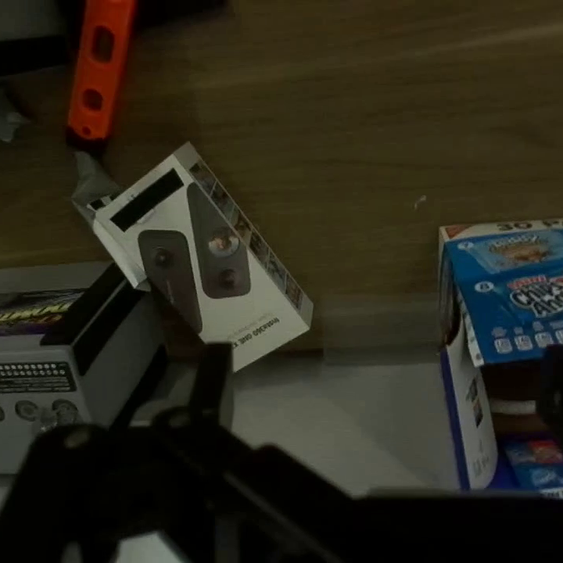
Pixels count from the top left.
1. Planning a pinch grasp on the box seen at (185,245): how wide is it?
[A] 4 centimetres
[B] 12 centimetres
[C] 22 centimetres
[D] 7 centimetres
B
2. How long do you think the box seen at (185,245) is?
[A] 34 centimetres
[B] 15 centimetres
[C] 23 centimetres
C
